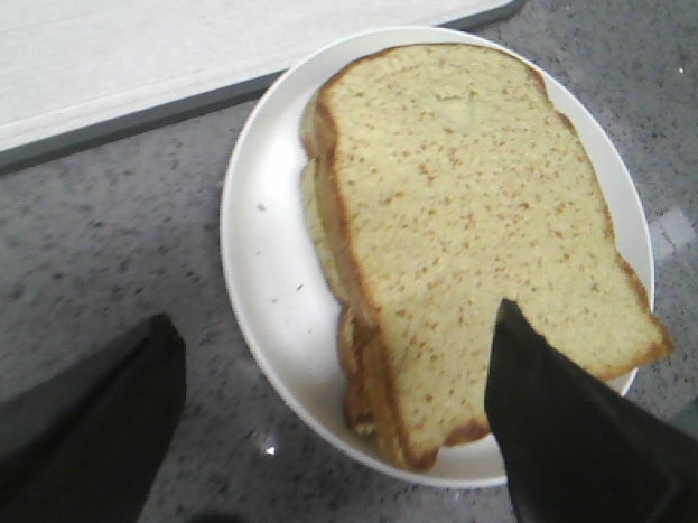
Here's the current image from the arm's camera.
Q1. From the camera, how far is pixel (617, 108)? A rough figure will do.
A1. It's roughly 11 inches from the lens.

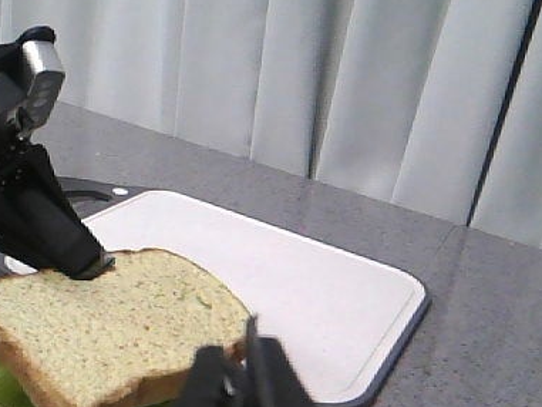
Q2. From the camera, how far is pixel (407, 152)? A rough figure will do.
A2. It's roughly 32 inches from the lens.

